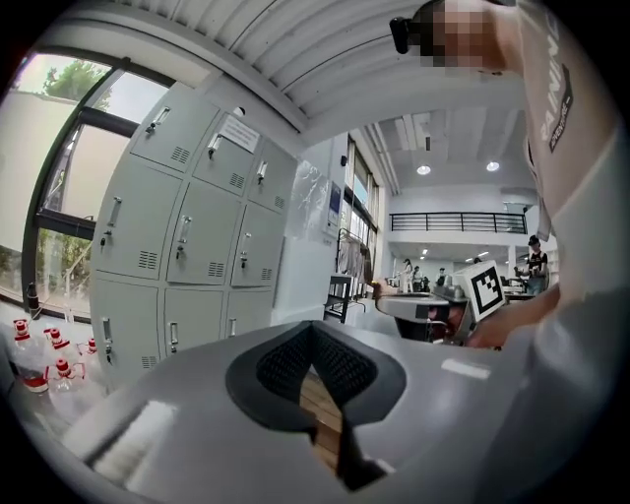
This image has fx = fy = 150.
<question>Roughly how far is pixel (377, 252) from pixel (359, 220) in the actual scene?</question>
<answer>6.0 feet</answer>
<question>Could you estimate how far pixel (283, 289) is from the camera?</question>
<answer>Estimated at 3.0 feet.</answer>
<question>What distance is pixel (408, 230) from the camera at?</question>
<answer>19.0 feet or so.</answer>
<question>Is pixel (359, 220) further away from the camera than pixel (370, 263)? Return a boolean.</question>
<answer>true</answer>
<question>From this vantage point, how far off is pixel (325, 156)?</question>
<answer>That's 6.9 feet.</answer>
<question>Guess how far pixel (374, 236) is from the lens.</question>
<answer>About 17.1 feet from the camera.</answer>
